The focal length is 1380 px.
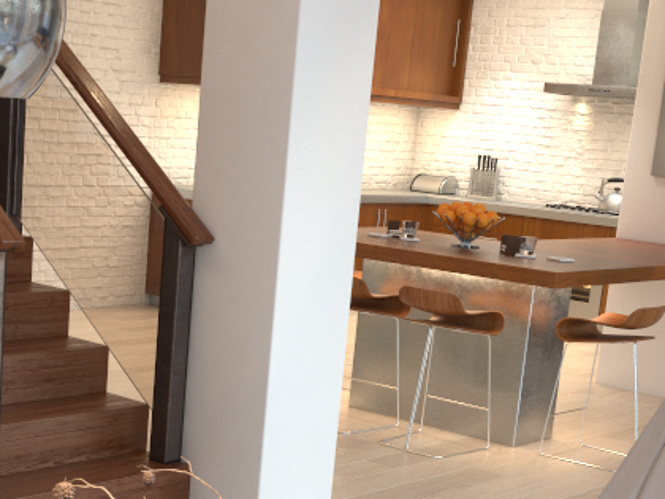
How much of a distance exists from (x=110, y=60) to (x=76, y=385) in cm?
494

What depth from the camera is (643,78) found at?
8.66 metres

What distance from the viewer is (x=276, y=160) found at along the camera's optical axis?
195 inches

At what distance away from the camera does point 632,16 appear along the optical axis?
447 inches

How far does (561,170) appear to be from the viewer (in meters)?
12.1

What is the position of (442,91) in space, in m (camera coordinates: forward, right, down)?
(12.56, 0.95, -1.36)

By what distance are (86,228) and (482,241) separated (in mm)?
2727

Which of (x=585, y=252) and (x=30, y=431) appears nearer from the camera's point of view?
(x=30, y=431)

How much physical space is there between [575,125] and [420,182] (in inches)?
58.1

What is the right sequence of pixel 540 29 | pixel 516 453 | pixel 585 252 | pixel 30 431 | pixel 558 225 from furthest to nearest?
pixel 540 29 → pixel 558 225 → pixel 585 252 → pixel 516 453 → pixel 30 431

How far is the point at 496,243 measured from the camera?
24.7 feet

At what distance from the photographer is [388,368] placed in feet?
23.8

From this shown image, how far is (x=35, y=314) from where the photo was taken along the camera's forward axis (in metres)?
5.51

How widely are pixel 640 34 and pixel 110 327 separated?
709cm

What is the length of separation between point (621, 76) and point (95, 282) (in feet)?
22.6

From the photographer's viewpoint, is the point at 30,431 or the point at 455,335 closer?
the point at 30,431

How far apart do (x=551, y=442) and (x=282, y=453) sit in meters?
2.28

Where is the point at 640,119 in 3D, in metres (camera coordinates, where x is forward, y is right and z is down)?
(8.67, 1.84, -0.75)

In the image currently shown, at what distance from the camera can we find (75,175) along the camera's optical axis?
553 cm

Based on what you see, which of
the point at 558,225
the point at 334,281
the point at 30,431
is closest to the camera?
the point at 30,431

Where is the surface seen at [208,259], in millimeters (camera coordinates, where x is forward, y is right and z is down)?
(5170, -464, 38)

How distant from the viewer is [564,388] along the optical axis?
8.55m

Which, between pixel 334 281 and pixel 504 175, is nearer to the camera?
pixel 334 281
